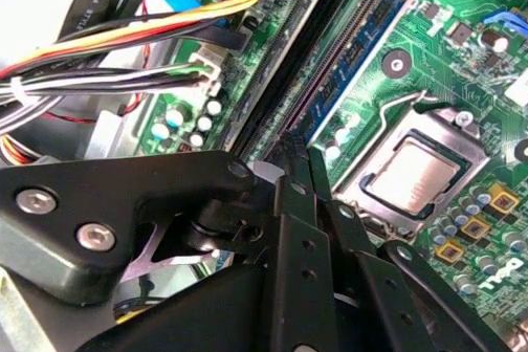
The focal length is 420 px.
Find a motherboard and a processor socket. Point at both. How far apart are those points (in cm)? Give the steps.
Motherboard: pixel (445, 88), depth ~ 17.3 cm
Processor socket: pixel (408, 175), depth ~ 19.0 cm
Offset across the image ~ 3.7 cm
Depth offset = 19.0 - 17.3 = 1.7 cm
Distance = sqrt(offset across the image**2 + depth offset**2) = sqrt(3.7**2 + 1.7**2) = 4.1 cm
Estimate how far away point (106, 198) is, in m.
0.084
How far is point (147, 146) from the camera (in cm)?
19.9
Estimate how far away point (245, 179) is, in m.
0.117
